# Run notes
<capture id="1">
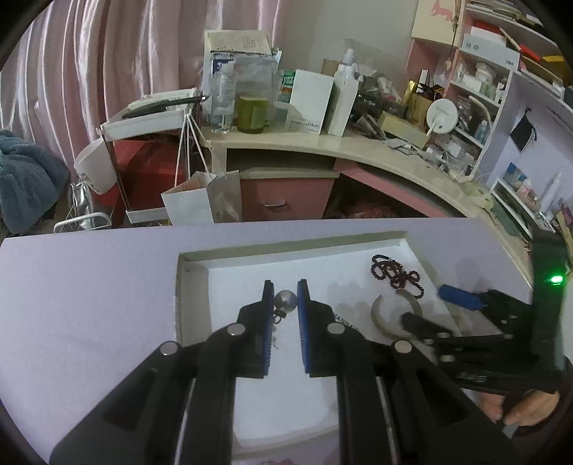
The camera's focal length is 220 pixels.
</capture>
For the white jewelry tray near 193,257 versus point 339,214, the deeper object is point 339,214.
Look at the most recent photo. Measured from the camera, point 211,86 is 442 millimeters away.
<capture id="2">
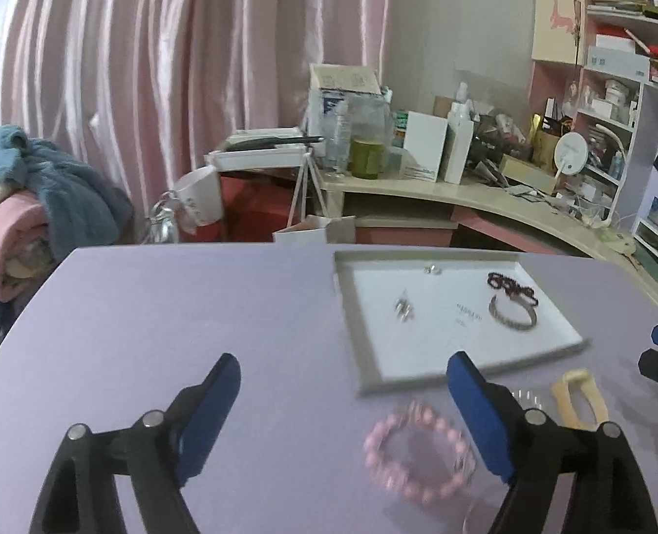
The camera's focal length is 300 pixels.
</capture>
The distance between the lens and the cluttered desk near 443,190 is 756 millimeters.
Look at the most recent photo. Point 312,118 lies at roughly 754 millimeters from the camera.
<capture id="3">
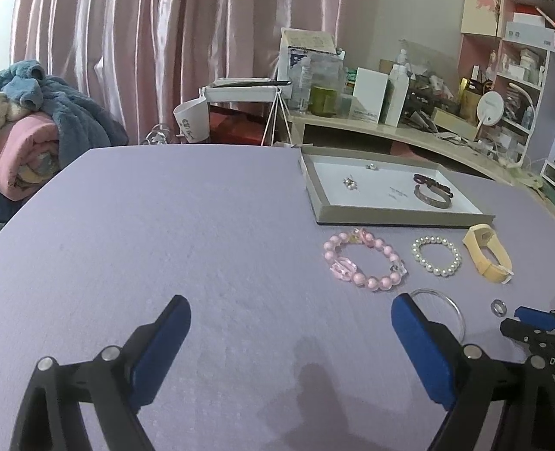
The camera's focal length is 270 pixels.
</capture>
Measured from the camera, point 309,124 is 753 millimeters away.
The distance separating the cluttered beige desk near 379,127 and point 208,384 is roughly 894 millimeters.
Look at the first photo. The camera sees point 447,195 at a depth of 531 millimeters.
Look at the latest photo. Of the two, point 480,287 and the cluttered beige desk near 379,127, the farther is the cluttered beige desk near 379,127.
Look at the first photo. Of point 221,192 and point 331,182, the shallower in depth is point 221,192.
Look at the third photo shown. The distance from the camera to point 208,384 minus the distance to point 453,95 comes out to -853 millimeters.
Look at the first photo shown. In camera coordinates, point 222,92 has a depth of 428 millimeters.
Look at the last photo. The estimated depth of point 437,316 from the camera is 203 millimeters.
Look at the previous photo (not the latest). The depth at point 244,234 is 712 millimeters.
